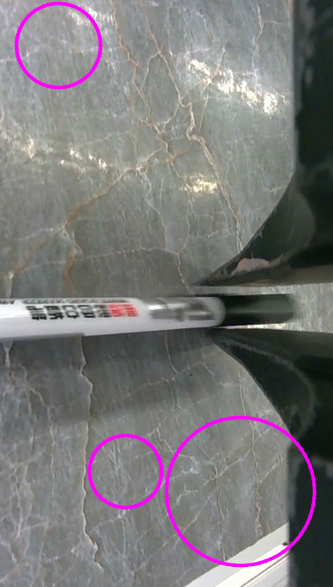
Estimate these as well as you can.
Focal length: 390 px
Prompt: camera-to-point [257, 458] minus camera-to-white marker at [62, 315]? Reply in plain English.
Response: It's 5.7 centimetres farther away.

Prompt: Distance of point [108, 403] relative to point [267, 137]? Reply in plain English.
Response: I get 13.3 centimetres.

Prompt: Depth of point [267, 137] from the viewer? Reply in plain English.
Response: I'd say 17.3 centimetres.

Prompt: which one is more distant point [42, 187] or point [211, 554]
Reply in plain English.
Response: I think point [211, 554].

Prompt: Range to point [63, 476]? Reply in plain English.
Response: Depth: 11.0 centimetres.

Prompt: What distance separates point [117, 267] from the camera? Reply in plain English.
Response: Maybe 12.4 centimetres.

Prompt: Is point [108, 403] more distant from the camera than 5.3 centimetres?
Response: Yes

